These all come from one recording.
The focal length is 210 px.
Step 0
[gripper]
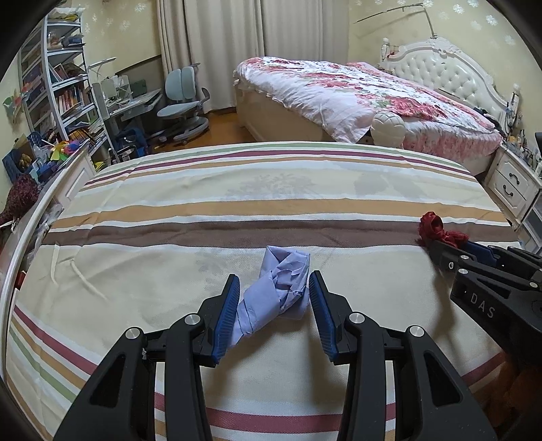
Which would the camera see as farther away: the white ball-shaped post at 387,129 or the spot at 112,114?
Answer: The spot at 112,114
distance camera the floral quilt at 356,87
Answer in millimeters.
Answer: 607 millimeters
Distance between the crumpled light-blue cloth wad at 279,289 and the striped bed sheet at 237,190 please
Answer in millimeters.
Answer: 137 millimeters
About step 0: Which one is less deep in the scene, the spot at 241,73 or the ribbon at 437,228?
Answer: The ribbon at 437,228
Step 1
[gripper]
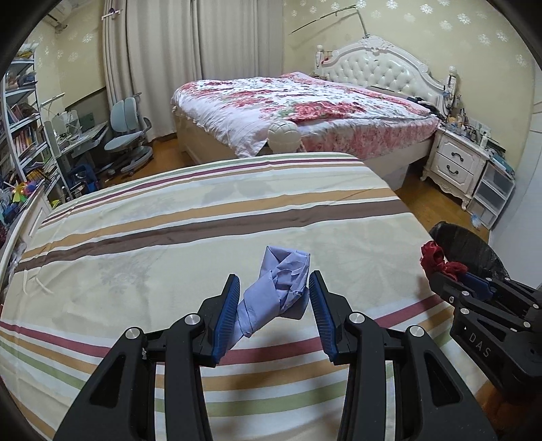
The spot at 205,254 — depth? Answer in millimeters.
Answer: 207 millimeters
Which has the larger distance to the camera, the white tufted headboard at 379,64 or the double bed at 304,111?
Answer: The white tufted headboard
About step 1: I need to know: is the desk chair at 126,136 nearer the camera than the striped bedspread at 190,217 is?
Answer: No
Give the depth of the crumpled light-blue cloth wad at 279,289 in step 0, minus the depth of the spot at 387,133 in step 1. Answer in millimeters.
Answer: -732 millimeters
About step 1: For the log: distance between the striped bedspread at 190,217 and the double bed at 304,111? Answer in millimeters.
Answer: 587 millimeters
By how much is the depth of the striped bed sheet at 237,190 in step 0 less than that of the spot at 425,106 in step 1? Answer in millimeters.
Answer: 995 millimeters
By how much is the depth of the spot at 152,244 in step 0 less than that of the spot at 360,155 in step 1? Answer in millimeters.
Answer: 648 millimeters
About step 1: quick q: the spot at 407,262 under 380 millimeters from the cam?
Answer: Yes
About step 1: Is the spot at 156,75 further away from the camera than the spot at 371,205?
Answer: Yes
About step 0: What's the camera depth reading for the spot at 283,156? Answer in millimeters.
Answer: 264 millimeters
